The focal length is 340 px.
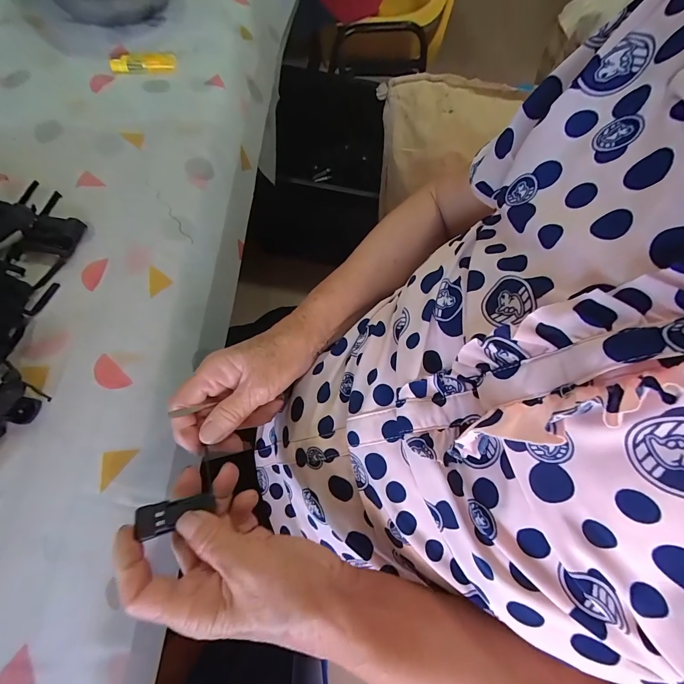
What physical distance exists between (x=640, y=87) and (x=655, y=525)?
0.205 m

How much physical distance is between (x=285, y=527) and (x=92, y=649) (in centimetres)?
15.7

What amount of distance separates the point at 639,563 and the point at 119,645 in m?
0.320

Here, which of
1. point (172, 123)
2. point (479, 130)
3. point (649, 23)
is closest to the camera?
point (649, 23)

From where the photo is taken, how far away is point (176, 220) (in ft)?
1.190

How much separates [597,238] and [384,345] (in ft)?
0.473

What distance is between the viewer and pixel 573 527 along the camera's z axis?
157mm

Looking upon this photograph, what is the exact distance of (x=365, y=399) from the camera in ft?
0.807

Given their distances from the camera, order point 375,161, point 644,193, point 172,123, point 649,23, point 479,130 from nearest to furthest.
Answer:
point 644,193 → point 649,23 → point 172,123 → point 479,130 → point 375,161

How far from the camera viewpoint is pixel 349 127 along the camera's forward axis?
3.244ft

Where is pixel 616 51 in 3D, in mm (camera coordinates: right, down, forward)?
(145, -153, 177)

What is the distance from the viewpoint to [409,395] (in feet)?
0.711

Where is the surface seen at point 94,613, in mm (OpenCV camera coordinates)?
(-174, 191, 237)

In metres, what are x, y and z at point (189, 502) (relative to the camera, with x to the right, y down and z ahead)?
(-0.104, 0.110, 0.229)

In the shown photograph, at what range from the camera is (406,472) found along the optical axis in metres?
0.228

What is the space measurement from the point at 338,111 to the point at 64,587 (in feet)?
3.649

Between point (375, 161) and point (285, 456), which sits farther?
point (375, 161)

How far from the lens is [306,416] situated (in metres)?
0.287

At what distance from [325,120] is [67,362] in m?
0.965

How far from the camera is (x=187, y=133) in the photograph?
15.62 inches

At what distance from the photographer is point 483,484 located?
19.3 centimetres

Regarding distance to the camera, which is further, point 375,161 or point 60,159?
point 375,161

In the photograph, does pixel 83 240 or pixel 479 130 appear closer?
pixel 83 240
